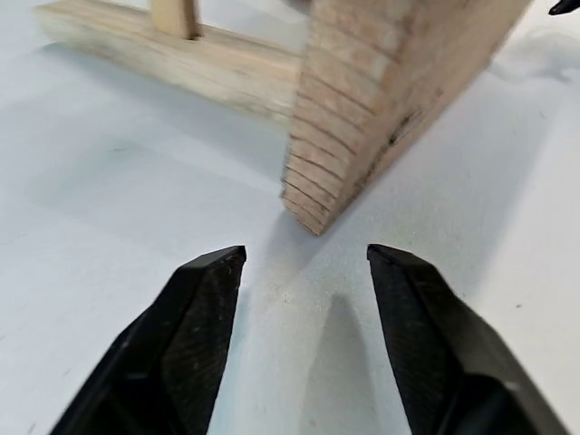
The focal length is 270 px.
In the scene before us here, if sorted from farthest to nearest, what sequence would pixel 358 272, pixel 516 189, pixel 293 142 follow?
pixel 516 189
pixel 358 272
pixel 293 142

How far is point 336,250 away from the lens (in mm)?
120

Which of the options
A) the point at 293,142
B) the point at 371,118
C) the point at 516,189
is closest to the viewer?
the point at 371,118

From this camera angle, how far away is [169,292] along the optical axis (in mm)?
65

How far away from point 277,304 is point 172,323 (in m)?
0.051

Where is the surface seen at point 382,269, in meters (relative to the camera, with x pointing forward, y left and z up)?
(0.091, -0.027, -0.011)

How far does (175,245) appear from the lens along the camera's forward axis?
11.5 cm

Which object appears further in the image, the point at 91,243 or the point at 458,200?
the point at 458,200

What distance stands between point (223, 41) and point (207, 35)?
11mm

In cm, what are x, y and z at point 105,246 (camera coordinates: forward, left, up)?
(11.2, 7.9, -0.5)

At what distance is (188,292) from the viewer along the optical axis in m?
0.064

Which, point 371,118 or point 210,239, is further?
point 210,239

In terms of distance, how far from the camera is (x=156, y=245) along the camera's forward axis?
0.375ft

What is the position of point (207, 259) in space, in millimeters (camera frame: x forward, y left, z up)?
(81, 27, -7)

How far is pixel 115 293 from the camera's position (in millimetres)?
102

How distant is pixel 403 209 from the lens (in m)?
0.133

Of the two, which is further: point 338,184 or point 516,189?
point 516,189

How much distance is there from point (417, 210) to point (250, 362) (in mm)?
100

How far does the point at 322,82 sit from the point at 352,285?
0.074 metres

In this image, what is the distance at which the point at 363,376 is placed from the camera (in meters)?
0.092

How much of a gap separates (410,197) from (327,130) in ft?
0.243

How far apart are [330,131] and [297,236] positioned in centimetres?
5.3

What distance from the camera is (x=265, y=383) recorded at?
89 mm
